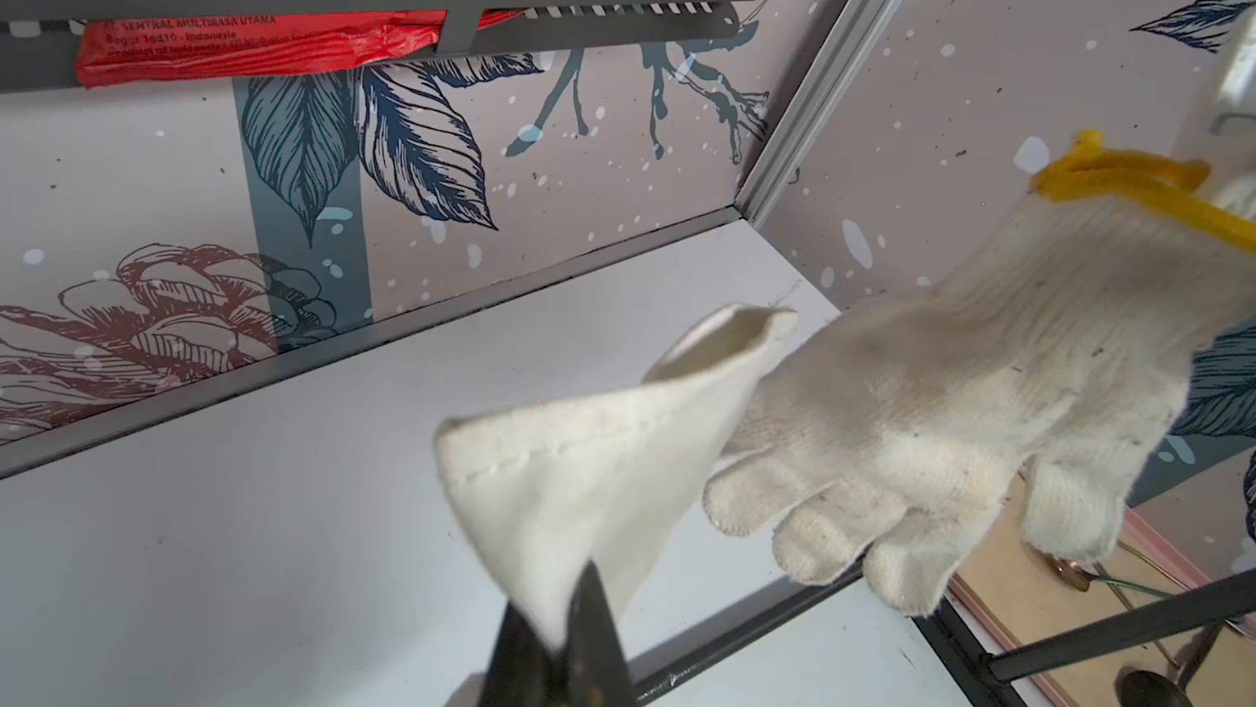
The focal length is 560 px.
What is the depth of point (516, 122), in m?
0.52
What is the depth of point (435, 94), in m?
0.45
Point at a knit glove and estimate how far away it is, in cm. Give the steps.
Position in the image: (1030, 362)
Opposite edges: (863, 566), (1159, 158)
Apparent span = sqrt((1159 - 863)^2 + (566 - 158)^2) = 504 px
Actual span ≈ 14.1 cm
Distance from the camera = focal length * actual span / apparent span = 560 * 14.1 / 504 = 15.7 cm
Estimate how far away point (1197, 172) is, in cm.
13.7
